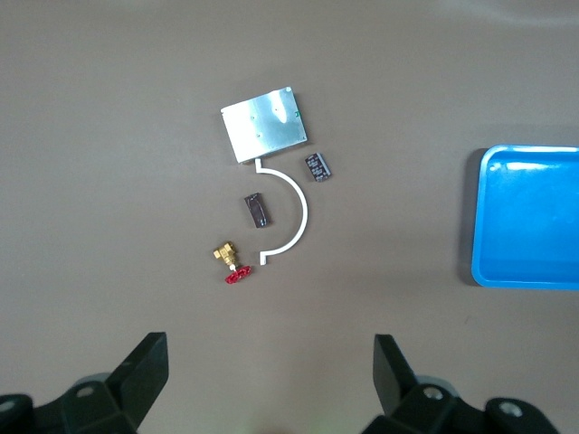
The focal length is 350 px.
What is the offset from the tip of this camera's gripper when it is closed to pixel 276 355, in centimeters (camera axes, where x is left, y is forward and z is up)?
(2.2, 53.7, -20.9)

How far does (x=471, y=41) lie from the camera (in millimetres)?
637

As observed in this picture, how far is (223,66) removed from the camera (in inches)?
25.39

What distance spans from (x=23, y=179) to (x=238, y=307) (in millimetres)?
482

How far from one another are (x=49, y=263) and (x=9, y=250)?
0.264ft

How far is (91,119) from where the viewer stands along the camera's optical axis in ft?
2.154

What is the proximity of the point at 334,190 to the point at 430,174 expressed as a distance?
18.4cm

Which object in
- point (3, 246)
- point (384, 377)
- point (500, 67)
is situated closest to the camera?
point (384, 377)

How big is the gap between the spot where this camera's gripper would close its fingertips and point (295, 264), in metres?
0.519

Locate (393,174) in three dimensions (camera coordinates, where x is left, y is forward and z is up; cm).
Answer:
(-19.1, 66.3, 8.7)

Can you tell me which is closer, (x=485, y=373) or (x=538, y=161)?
(x=538, y=161)

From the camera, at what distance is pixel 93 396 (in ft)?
0.337

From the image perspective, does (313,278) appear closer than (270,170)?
No

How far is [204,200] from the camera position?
671 millimetres

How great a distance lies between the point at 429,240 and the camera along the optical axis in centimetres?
67.5

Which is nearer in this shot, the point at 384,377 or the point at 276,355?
the point at 384,377

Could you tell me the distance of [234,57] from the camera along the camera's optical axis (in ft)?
2.109

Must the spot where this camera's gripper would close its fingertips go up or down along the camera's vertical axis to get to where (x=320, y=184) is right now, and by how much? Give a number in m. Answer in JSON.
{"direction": "up", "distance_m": 0.130}

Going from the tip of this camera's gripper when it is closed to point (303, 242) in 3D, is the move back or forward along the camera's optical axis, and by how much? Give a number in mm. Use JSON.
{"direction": "forward", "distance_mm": 513}

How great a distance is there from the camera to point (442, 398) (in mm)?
101

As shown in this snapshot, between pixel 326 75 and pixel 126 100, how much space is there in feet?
1.234

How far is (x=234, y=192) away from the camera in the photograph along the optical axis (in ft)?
2.194

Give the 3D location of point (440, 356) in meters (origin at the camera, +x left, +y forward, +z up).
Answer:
(-0.297, 0.699, -0.273)

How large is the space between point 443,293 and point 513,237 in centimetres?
17.1

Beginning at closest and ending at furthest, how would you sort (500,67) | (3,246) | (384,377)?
(384,377), (500,67), (3,246)

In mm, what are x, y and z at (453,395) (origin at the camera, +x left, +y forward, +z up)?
(-49, 105, -53)

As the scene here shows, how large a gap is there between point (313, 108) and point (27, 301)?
68.0 cm
